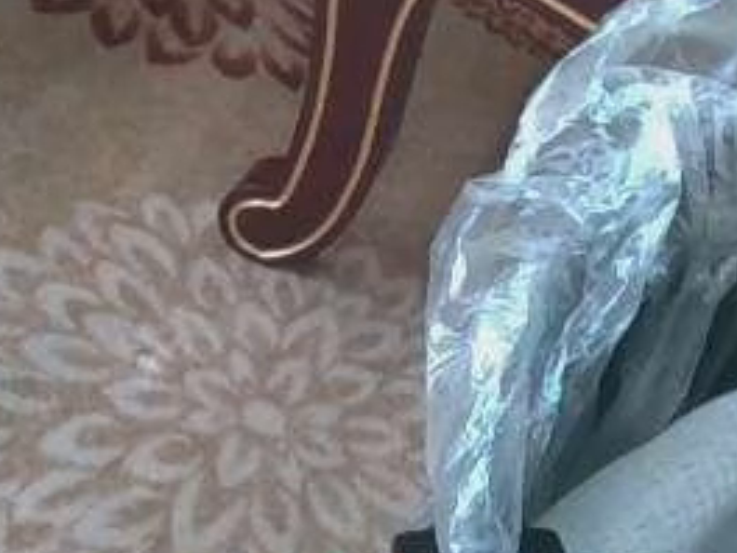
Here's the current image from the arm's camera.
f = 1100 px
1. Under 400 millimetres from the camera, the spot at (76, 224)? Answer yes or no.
no
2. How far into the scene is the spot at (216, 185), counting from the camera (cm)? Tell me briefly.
Along the camera's viewing axis, the spot at (216, 185) is 92.4 centimetres out.
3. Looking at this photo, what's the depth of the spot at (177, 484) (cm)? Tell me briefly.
The spot at (177, 484) has a depth from the camera of 71.3 centimetres.
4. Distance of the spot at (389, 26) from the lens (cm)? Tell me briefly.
The range from the camera to the spot at (389, 26) is 73.9 centimetres.
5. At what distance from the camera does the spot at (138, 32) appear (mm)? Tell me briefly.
In this image, the depth of the spot at (138, 32) is roughly 1024 millimetres.
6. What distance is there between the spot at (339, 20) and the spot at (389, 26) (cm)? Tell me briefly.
The estimated distance from the spot at (389, 26) to the spot at (339, 20) is 3.7 centimetres.
